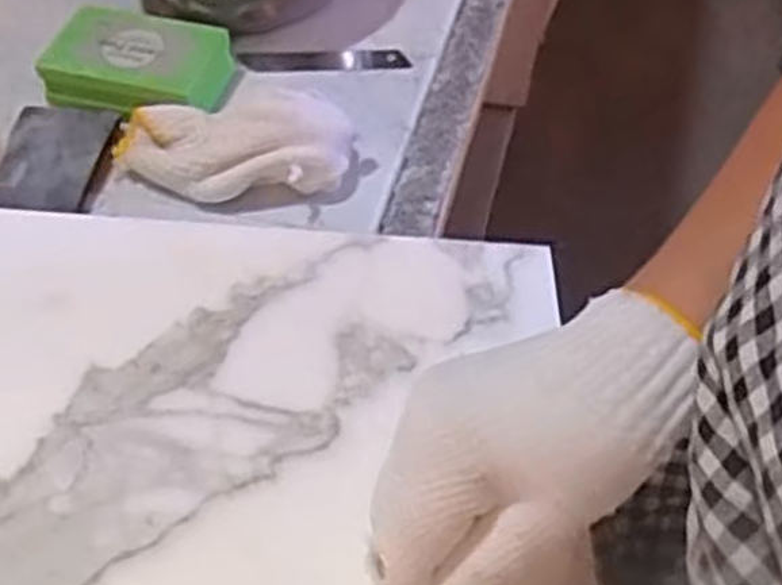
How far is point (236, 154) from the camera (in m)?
0.492
